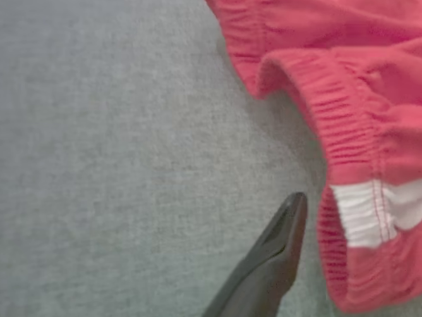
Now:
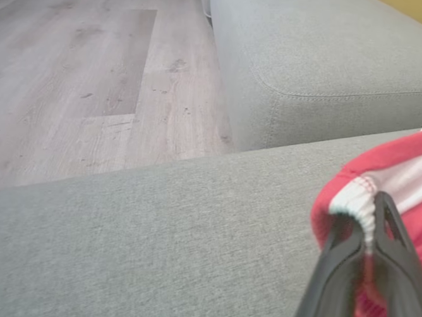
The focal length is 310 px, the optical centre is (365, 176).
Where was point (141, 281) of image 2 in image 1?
out of view
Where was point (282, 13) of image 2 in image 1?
out of view
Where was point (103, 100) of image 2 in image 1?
out of view
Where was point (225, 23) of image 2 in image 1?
out of view
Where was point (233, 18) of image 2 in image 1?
out of view
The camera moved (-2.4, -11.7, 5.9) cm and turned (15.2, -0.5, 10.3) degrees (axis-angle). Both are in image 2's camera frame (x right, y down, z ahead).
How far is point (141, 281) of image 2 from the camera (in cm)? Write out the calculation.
In image 1: out of view, so can't triangulate
Depth: about 16.3 cm
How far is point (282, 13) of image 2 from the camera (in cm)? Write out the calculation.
In image 1: out of view, so can't triangulate
Depth: about 67.9 cm
